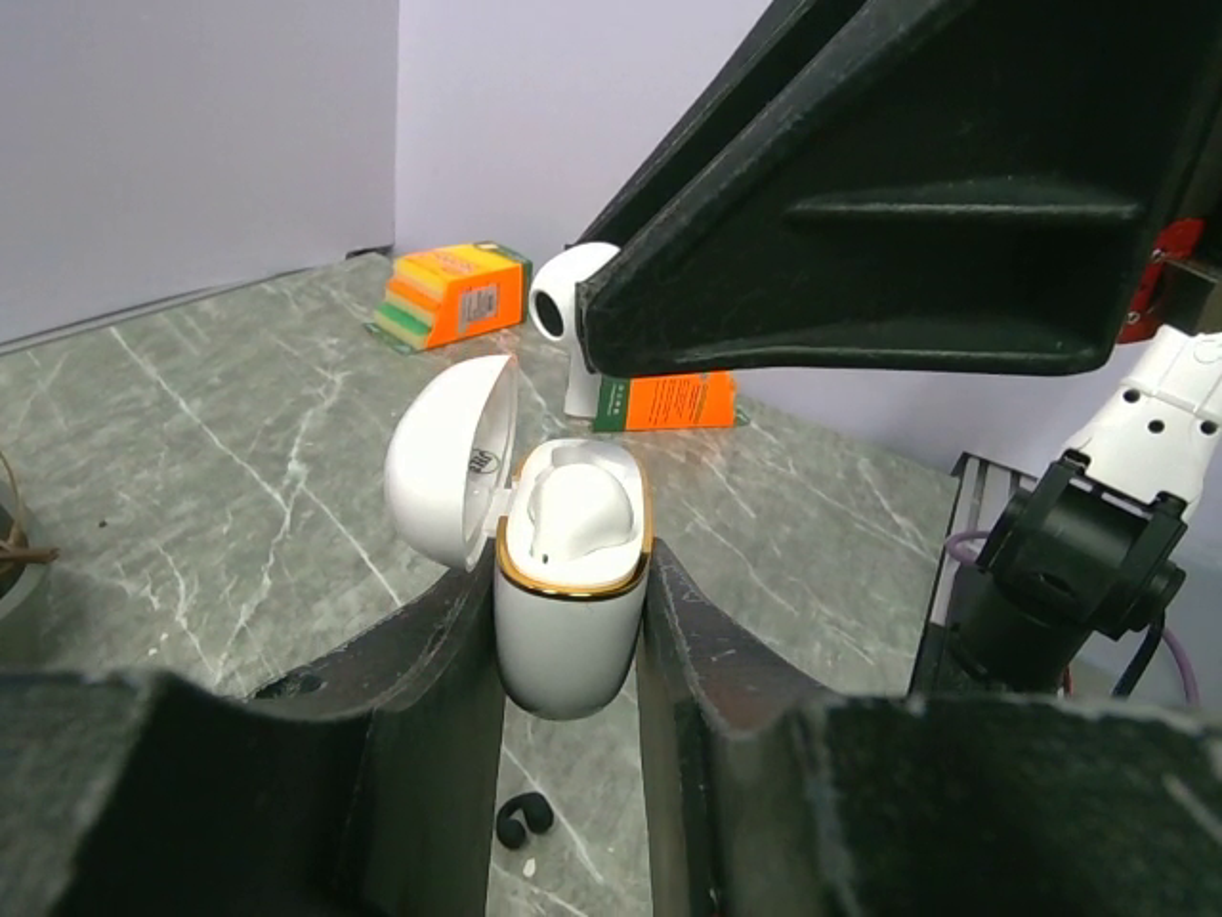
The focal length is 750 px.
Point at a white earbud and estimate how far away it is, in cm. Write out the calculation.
Position in the image: (579, 507)
Endpoints: (532, 516), (631, 508)
Apparent size = sqrt((631 - 532)^2 + (516 - 508)^2) = 99 px
Actual size ≈ 1.4 cm
Depth = focal length * actual size / apparent size = 750 * 1.4 / 99 = 10.6 cm
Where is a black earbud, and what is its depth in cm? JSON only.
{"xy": [531, 807], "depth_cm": 34.6}
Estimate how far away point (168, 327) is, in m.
0.670
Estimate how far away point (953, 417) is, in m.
0.715
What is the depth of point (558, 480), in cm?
11.0
